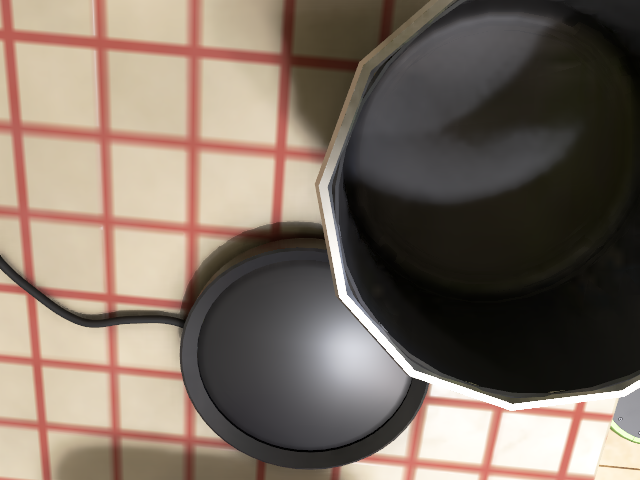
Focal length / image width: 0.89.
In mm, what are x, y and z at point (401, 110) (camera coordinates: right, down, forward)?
(53, -84, 369)

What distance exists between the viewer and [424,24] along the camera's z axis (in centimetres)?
23.6

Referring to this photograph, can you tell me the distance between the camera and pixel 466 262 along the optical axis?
15.76 inches

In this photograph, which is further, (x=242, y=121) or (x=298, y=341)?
(x=298, y=341)

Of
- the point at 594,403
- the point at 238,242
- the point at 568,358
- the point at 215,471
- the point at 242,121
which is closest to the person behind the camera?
the point at 568,358

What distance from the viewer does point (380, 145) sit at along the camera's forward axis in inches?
14.84

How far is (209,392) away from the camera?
431 mm

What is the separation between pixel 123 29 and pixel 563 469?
45.8 cm

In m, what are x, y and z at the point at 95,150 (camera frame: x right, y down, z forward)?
(-0.153, -0.061, 0.390)

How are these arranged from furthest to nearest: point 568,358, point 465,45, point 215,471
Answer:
1. point 215,471
2. point 465,45
3. point 568,358

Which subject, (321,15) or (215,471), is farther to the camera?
(215,471)

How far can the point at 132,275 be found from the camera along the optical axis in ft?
1.372

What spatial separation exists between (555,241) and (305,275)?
6.82 inches

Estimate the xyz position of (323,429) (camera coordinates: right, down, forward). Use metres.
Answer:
(0.003, 0.144, 0.434)

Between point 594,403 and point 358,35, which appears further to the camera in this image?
point 594,403

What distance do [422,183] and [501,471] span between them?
9.76 inches

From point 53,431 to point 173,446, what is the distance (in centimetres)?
9.8

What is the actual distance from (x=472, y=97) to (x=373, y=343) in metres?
0.181

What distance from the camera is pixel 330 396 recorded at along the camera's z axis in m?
0.425

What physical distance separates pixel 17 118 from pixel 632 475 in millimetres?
1558

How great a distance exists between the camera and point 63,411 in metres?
0.459

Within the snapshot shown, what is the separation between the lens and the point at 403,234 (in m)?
0.396

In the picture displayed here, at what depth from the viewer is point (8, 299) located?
16.88 inches
